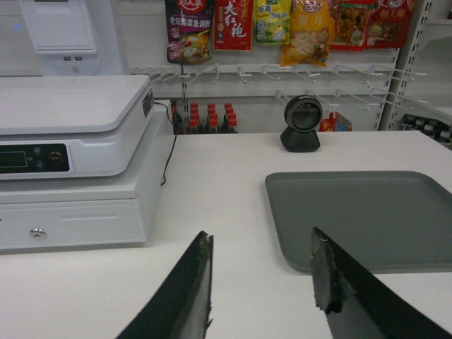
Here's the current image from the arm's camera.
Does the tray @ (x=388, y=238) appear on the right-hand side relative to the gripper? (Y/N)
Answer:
Y
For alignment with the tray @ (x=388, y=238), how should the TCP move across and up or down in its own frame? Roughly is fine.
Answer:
right by 24 centimetres / down by 24 centimetres
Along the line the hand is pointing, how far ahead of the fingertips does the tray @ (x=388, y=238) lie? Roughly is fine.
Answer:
26 centimetres
